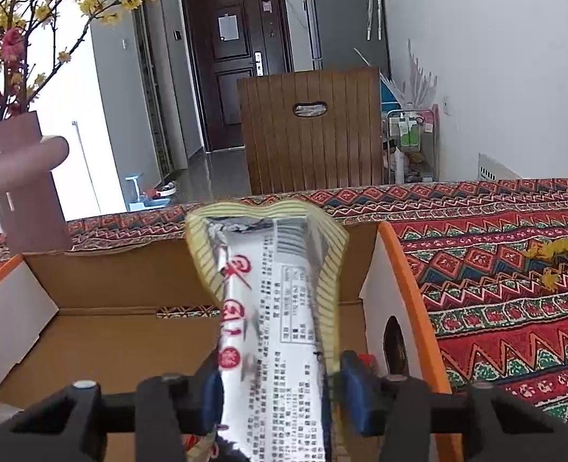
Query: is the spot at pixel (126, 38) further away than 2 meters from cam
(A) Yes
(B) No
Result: (A) Yes
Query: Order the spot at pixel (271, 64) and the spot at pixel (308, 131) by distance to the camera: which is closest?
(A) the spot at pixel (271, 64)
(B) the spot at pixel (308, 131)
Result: (B) the spot at pixel (308, 131)
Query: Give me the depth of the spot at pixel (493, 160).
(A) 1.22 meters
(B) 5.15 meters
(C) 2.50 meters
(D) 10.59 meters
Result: (A) 1.22 meters
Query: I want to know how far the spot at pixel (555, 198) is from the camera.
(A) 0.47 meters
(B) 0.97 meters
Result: (A) 0.47 meters
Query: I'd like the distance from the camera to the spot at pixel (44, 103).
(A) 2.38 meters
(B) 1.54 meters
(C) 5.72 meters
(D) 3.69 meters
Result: (A) 2.38 meters
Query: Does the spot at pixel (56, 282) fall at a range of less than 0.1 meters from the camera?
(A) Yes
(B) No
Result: (B) No
